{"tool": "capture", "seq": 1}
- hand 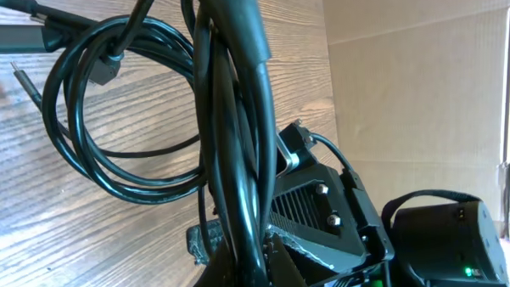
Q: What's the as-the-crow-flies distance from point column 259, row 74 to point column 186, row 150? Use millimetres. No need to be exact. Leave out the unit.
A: 337
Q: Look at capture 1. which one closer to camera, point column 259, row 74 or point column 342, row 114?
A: point column 259, row 74
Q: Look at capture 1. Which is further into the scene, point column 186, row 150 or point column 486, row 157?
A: point column 486, row 157
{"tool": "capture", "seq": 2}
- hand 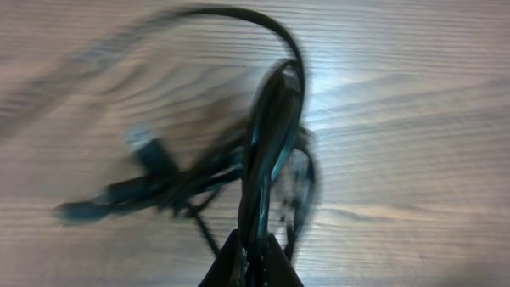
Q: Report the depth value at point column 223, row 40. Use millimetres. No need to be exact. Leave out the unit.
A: 238
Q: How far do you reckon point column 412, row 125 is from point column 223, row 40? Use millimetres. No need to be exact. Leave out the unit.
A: 187
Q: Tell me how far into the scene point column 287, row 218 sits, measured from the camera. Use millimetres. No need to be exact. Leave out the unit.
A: 255
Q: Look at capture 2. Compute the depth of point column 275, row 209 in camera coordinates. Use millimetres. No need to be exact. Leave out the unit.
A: 253
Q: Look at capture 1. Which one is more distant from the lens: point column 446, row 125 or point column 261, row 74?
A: point column 446, row 125
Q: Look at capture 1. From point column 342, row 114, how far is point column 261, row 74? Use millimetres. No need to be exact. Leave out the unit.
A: 891
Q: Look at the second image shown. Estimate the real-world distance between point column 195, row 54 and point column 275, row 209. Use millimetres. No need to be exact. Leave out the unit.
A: 154
